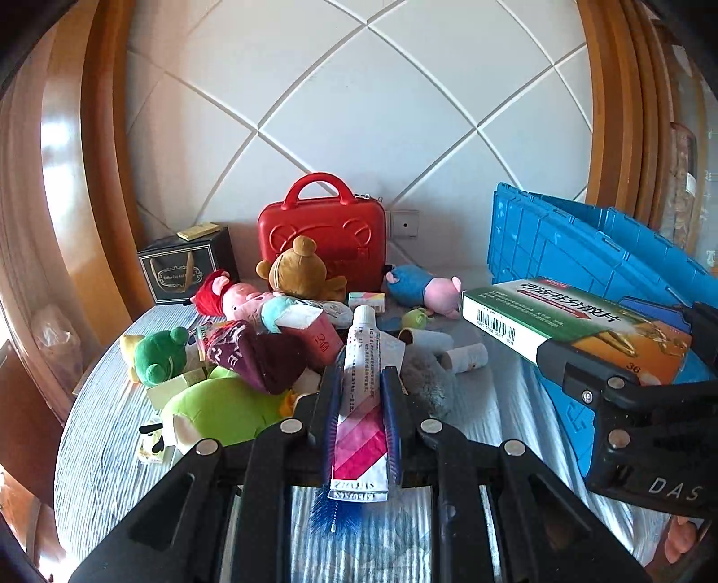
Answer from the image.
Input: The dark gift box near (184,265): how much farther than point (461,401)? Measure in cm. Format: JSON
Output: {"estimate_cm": 20.1}
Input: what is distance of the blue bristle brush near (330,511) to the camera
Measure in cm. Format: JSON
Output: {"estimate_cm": 25.5}
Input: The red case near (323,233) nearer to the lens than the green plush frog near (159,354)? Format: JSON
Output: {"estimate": false}
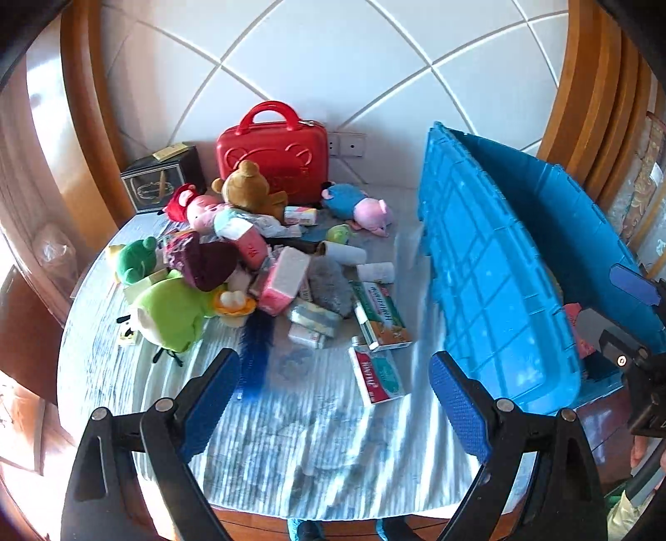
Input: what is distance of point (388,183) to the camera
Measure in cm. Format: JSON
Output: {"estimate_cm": 78.2}
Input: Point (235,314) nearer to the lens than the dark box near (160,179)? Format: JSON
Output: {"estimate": true}
